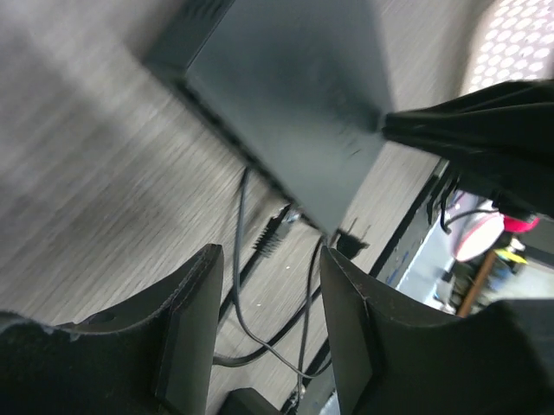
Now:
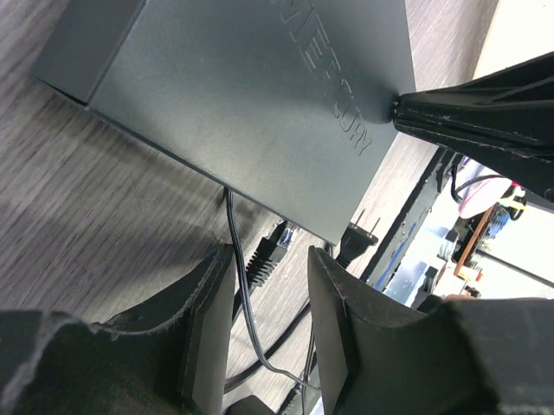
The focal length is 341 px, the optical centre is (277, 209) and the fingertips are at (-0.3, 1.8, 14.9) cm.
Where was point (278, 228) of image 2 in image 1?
[284, 210]
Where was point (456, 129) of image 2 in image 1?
[430, 135]
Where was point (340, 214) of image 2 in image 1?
[335, 203]
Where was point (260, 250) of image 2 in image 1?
[269, 226]
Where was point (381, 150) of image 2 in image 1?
[369, 155]
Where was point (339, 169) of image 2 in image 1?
[335, 163]
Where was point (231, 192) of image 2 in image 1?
[249, 175]
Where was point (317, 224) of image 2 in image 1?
[316, 208]
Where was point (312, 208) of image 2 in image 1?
[312, 192]
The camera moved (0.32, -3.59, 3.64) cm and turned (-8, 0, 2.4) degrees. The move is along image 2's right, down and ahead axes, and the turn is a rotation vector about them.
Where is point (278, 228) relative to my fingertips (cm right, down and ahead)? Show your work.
Match in image 1: (284, 210)
Lens distortion: small
Without the rotation = (284, 210) rotated by (8, 0, -2.4) degrees = (283, 162)
Disparity in y = 162 - 228 = -66 px
Pixels from centre = 162 - 209 = -47 px
Depth = (focal length * move down - pixels from centre * move ahead) / disparity = (341 * (-3.59) - (-47) * 3.64) / (-66) = (-1224.19 - (-171.08)) / (-66) = -1053.11 / (-66) = 16.0 cm
Right of the camera = (x - centre x) * depth / focal length = (278 - 277) * 16.0 / 341 = 0.0 cm
Down from the camera = (y - centre y) * depth / focal length = (228 - 209) * 16.0 / 341 = 0.9 cm
From the fingertips = (right, down, depth) - fingertips = (0.0, 0.9, 16.0) - (-0.3, 1.8, 14.9) = (0.3, -0.9, 1.1) cm
Would closing now pinch that exact spot? maybe
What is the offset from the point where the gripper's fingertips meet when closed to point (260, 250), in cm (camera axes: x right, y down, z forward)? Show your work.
Match in image 1: (269, 226)
Lens distortion: small
Without the rotation = (269, 226) rotated by (8, 0, -2.4) degrees = (269, 179)
Disparity in y = 179 - 250 = -71 px
Pixels from centre = 179 - 209 = -30 px
Depth = (focal length * move down - pixels from centre * move ahead) / disparity = (341 * (-3.59) - (-30) * 3.64) / (-71) = (-1224.19 - (-109.2)) / (-71) = -1114.99 / (-71) = 15.7 cm
Right of the camera = (x - centre x) * depth / focal length = (260 - 277) * 15.7 / 341 = -0.8 cm
Down from the camera = (y - centre y) * depth / focal length = (250 - 209) * 15.7 / 341 = 1.9 cm
From the fingertips = (right, down, depth) - fingertips = (-0.8, 1.9, 15.7) - (-0.3, 1.8, 14.9) = (-0.5, 0.1, 0.8) cm
Would closing now pinch that exact spot? yes
